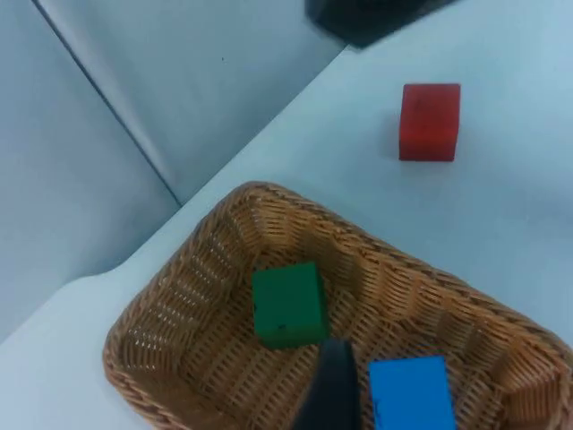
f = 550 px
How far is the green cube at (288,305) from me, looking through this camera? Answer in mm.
Around 399 mm
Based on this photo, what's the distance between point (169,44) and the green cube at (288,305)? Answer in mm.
Around 236 mm
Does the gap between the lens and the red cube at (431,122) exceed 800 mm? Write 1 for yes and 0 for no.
0
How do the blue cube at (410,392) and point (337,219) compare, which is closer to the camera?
The blue cube at (410,392)
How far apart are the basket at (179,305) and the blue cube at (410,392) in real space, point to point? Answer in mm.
Around 193 mm
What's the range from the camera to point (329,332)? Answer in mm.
Around 428 mm
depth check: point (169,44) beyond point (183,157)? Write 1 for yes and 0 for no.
0
